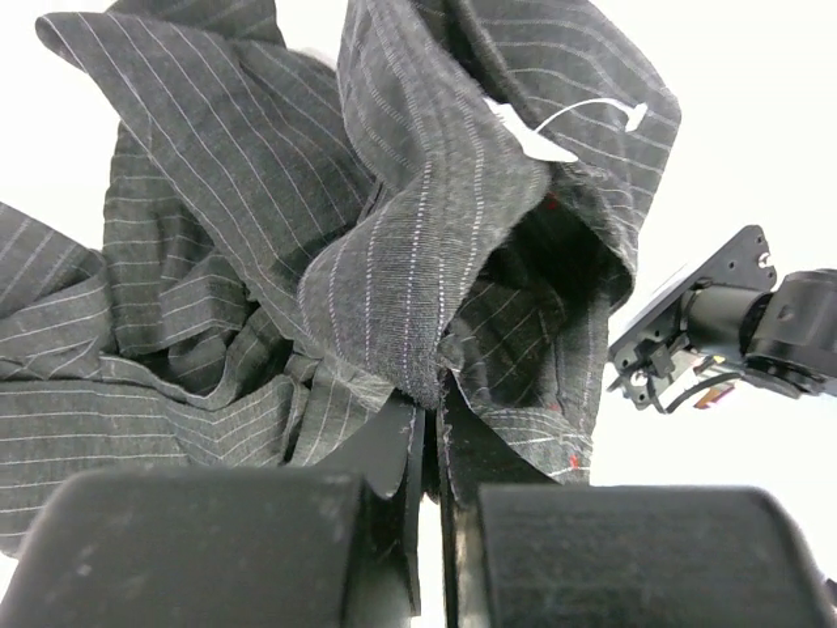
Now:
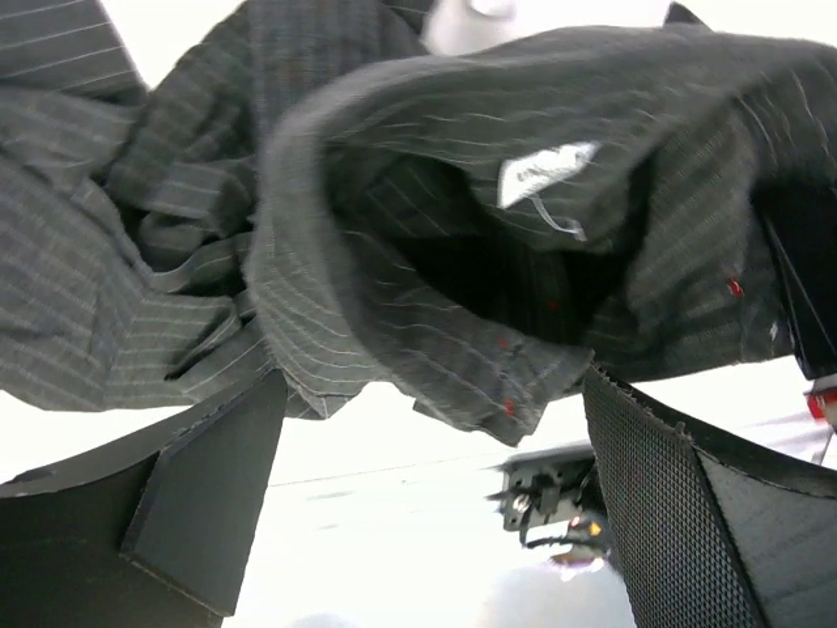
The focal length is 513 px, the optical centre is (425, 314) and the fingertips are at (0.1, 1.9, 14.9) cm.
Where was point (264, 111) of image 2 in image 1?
[199, 206]
